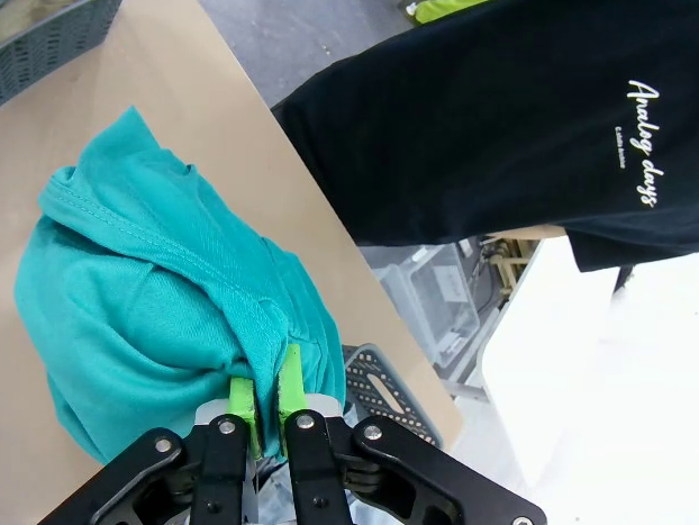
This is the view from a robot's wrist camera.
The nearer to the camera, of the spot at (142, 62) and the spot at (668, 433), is the spot at (142, 62).
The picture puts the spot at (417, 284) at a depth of one thousand eight hundred forty-four millimetres.
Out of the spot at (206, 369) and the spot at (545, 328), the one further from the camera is the spot at (545, 328).
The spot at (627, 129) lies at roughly three hundred twenty-two millimetres from the camera.
